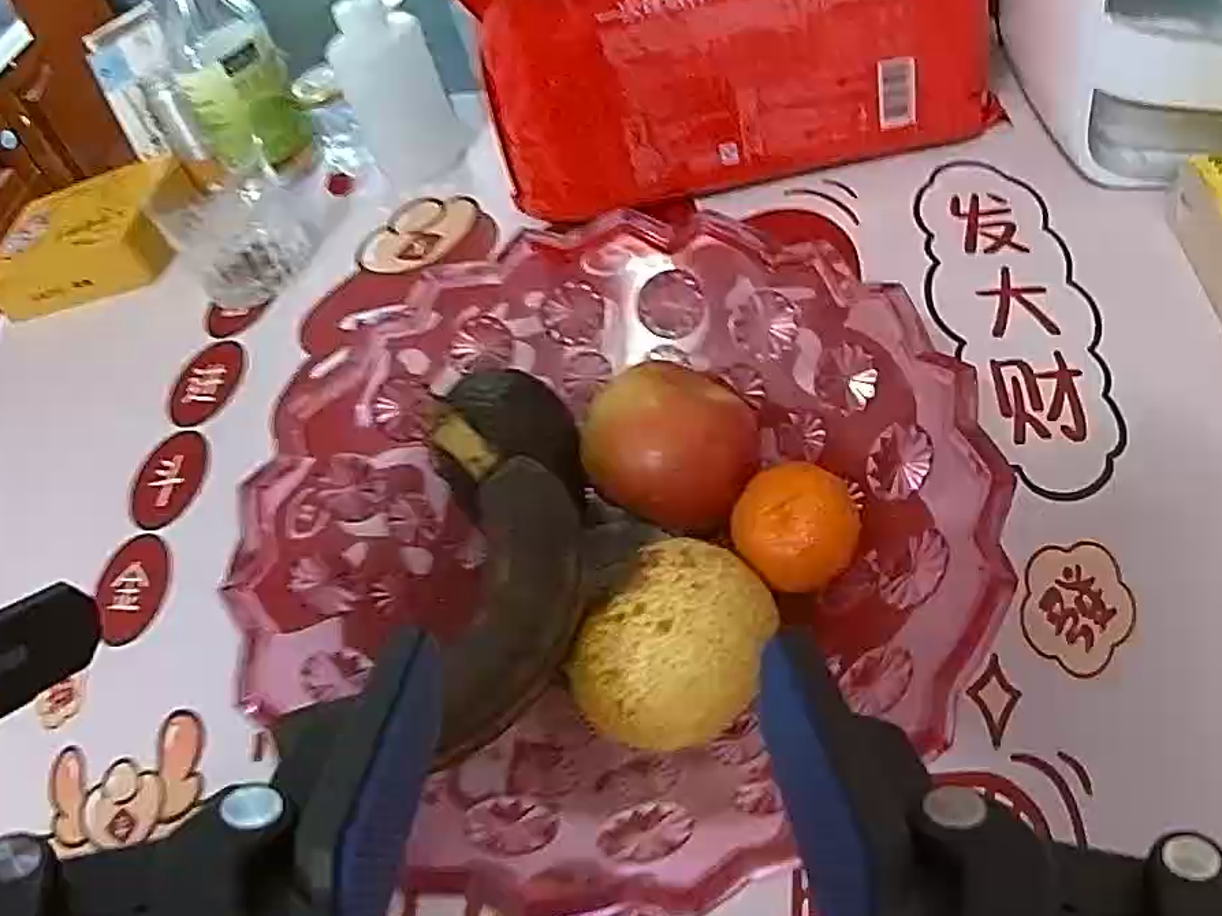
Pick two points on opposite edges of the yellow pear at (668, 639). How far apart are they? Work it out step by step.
Actual size ≈ 7.0 cm
Endpoints: (638, 751), (696, 539)
Apparent size = sqrt((696 - 638)^2 + (751 - 539)^2) = 220 px
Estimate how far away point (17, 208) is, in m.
1.289
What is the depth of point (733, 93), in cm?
40.3
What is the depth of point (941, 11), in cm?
37.6
